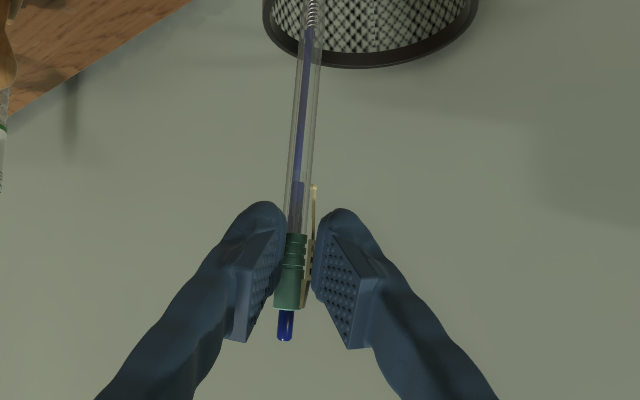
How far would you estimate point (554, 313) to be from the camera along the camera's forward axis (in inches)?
7.33

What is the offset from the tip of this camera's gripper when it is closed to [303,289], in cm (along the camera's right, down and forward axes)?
(0.2, 1.5, -0.3)

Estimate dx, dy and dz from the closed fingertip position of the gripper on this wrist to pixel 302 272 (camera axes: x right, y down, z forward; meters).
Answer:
(0.001, 0.010, -0.001)

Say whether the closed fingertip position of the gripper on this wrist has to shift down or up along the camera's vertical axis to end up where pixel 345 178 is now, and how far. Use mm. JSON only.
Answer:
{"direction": "up", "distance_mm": 28}

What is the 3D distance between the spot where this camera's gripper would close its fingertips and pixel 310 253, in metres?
0.005

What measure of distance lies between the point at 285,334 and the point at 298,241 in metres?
0.03

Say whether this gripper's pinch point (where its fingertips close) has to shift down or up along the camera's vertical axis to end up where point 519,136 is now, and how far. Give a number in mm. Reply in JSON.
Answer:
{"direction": "up", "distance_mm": 43}

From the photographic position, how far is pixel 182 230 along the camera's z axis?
1.135ft

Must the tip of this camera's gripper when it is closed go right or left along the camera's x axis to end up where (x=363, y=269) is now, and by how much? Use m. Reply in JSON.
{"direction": "right", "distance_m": 0.020}

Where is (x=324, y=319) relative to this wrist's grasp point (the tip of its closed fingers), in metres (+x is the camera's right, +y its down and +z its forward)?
(0.010, 0.046, 0.080)

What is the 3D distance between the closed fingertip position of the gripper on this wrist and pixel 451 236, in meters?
0.08

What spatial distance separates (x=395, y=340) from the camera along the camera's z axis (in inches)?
4.94

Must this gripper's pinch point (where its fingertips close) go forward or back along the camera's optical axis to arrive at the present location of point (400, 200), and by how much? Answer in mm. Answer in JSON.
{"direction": "forward", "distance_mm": 60}

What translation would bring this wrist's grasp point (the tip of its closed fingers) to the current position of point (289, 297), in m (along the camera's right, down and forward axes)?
(-0.003, 0.018, -0.005)

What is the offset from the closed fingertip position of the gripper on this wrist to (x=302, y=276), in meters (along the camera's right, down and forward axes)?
(0.001, 0.011, -0.001)

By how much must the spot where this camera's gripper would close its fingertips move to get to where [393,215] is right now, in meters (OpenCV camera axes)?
(0.043, -0.009, 0.061)

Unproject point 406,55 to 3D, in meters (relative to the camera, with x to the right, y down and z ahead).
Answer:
(0.039, -0.065, 0.223)

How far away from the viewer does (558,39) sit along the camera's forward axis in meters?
0.20
